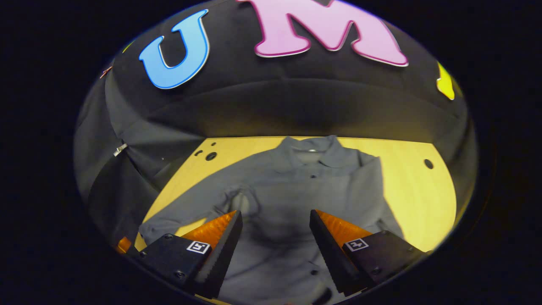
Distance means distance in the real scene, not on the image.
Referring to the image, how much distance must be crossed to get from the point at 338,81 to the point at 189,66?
1.275ft

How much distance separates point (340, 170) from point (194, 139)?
69.5cm

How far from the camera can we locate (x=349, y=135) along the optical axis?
0.431 m

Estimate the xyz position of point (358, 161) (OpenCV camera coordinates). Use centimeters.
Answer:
(25.2, 1.6, 34.0)

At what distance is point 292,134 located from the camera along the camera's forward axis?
1.643 feet

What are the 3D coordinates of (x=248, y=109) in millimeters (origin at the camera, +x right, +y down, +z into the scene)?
(-74, -169, 403)

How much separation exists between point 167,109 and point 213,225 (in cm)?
58.3

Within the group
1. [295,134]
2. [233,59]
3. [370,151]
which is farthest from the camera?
[295,134]

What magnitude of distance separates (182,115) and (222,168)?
313 mm

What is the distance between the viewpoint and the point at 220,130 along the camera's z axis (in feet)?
1.798

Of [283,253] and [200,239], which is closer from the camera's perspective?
[200,239]

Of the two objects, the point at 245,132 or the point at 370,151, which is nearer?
the point at 370,151

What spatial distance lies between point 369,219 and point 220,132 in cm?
61.9

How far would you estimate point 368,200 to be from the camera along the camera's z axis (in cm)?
23.2

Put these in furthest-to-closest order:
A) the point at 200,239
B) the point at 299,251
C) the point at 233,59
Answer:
1. the point at 233,59
2. the point at 299,251
3. the point at 200,239

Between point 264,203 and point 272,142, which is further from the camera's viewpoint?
point 272,142

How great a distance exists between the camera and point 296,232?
9.10 inches

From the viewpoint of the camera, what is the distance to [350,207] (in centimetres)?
24.0

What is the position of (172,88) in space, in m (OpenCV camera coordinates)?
(-0.340, -0.263, 0.318)

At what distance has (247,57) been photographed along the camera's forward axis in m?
0.235

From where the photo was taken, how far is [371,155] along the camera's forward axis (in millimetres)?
321

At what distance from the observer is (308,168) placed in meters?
0.378

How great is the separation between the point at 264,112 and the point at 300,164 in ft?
0.703
